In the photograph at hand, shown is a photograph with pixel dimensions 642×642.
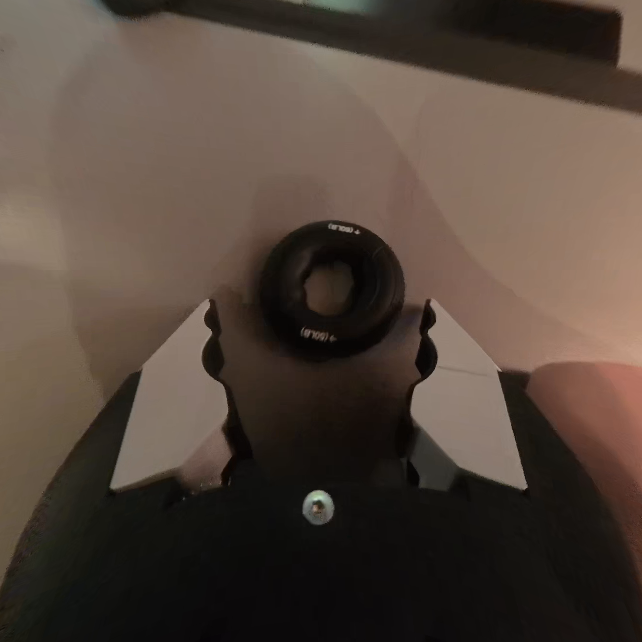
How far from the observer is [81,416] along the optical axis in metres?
0.139

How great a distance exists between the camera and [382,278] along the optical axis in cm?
13.6

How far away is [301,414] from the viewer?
13.7 cm

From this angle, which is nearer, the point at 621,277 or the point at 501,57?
the point at 621,277

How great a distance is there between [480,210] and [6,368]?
289mm

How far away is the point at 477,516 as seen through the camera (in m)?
0.050

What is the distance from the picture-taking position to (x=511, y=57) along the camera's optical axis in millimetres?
208

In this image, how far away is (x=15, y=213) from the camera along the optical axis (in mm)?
174

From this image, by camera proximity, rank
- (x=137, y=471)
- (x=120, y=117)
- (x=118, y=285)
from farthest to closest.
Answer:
(x=120, y=117) > (x=118, y=285) > (x=137, y=471)

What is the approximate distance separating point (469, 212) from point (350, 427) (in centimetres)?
14.9

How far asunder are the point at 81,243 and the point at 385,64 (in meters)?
0.253

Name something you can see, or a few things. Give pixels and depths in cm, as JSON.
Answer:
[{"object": "table", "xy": [139, 174], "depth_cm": 18.2}]

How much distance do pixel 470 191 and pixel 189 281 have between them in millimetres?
185

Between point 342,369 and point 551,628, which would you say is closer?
point 551,628

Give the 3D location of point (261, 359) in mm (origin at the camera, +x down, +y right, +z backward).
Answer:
(21, -32, -146)

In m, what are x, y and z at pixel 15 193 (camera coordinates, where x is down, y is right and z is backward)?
(-0.084, -0.202, -0.178)

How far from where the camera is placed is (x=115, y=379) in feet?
0.471

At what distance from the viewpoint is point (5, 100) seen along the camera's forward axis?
0.203 metres
